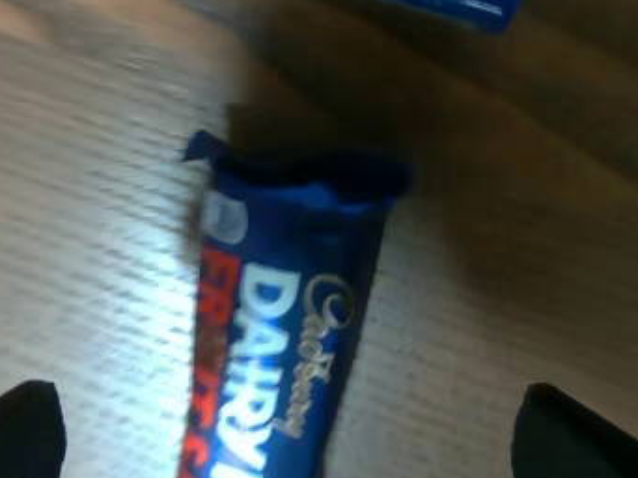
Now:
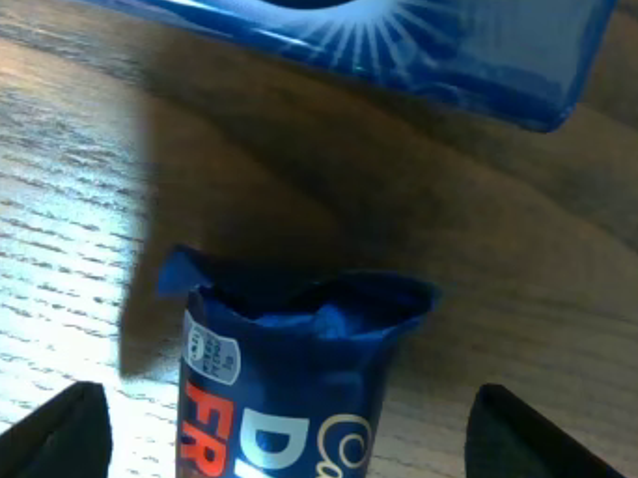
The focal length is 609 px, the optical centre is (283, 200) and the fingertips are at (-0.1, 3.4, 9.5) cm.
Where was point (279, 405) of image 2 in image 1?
[275, 262]
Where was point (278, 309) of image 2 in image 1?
[277, 180]
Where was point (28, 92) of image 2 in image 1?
[95, 9]
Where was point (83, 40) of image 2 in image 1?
out of view
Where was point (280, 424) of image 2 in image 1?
[275, 278]
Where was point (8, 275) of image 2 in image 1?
[71, 163]
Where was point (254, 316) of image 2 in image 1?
[257, 185]
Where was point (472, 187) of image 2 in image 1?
[453, 99]
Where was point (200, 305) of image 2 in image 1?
[215, 176]
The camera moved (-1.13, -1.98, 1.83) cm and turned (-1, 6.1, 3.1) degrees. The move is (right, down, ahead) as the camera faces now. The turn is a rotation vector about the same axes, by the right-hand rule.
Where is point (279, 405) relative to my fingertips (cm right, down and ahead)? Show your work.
Match in image 1: (275, 262)
Lens distortion: small
Without the rotation = (275, 262) rotated by (1, -6.1, -3.1) degrees = (213, 254)
Disparity in y = 254 - 405 = -151 px
Pixels from centre = 254 - 200 = 54 px
Depth = (focal length · move down - pixels from centre · move ahead) / disparity = (609 · (-1.98) - 54 · 1.83) / (-151) = (-1205.82 - 98.82) / (-151) = -1304.64 / (-151) = 8.6 cm
Right of the camera = (x - centre x) · depth / focal length = (279 - 283) · 8.6 / 609 = -0.1 cm
Down from the camera = (y - centre y) · depth / focal length = (405 - 200) · 8.6 / 609 = 2.9 cm
Offset = (right, down, depth) - fingertips = (-0.1, 2.9, 8.6) - (-0.1, 3.4, 9.5) = (0.0, -0.5, -0.9) cm
Between the fingers? yes
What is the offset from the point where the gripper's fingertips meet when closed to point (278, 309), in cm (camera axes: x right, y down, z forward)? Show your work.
Match in image 1: (277, 180)
Lens distortion: small
Without the rotation = (277, 180) rotated by (1, -6.1, -3.1) degrees = (210, 171)
Disparity in y = 171 - 309 = -138 px
Pixels from centre = 171 - 200 = -29 px
Depth = (focal length · move down - pixels from centre · move ahead) / disparity = (609 · (-1.98) - (-29) · 1.83) / (-138) = (-1205.82 - (-53.07)) / (-138) = -1152.75 / (-138) = 8.4 cm
Right of the camera = (x - centre x) · depth / focal length = (278 - 283) · 8.4 / 609 = -0.1 cm
Down from the camera = (y - centre y) · depth / focal length = (309 - 200) · 8.4 / 609 = 1.5 cm
Offset = (right, down, depth) - fingertips = (-0.1, 1.5, 8.4) - (-0.1, 3.4, 9.5) = (0.0, -1.9, -1.1) cm
Between the fingers? no
